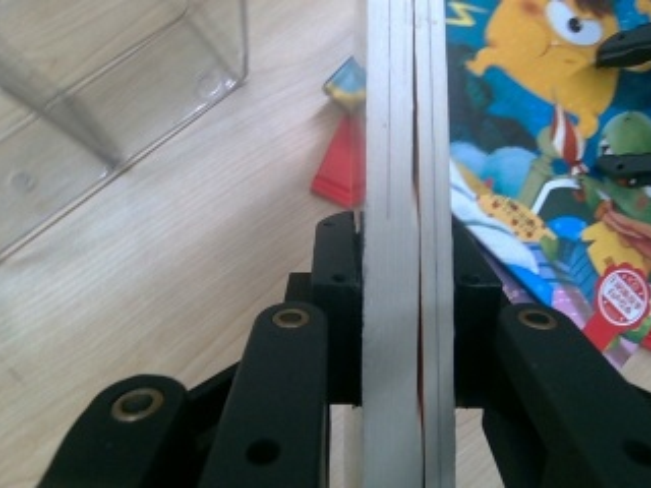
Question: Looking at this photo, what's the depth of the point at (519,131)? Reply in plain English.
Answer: Relative to the camera, the point at (519,131) sits at a depth of 22.6 centimeters.

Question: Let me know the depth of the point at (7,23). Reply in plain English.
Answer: In camera coordinates, the point at (7,23) has a depth of 22.1 centimeters.

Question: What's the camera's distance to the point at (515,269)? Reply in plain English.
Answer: Along the camera's viewing axis, the point at (515,269) is 22.4 centimeters out.

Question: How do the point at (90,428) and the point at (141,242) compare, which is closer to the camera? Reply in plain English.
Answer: Measured from the camera, the closer of the point at (90,428) and the point at (141,242) is the point at (90,428).

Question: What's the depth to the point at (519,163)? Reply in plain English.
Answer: In this image, the depth of the point at (519,163) is roughly 22.6 centimeters.

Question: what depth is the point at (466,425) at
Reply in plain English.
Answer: The depth of the point at (466,425) is 25.0 centimeters.

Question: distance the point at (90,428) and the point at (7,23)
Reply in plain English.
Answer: As the crow flies, the point at (90,428) to the point at (7,23) is 24.6 centimeters.

